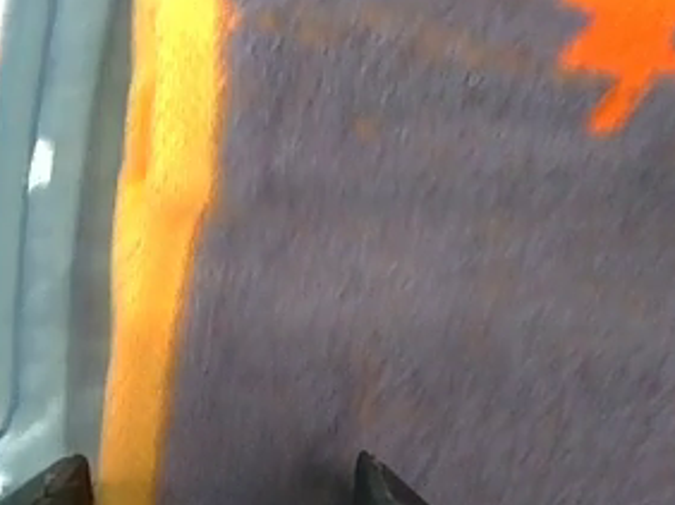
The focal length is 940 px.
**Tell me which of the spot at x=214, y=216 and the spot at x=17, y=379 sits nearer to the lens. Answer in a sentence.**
The spot at x=214, y=216 is the nearer one.

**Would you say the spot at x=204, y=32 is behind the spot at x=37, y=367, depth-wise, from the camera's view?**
No.

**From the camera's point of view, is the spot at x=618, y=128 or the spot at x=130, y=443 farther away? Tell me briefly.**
The spot at x=618, y=128.

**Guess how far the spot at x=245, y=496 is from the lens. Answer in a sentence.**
The spot at x=245, y=496 sits about 139 mm away.

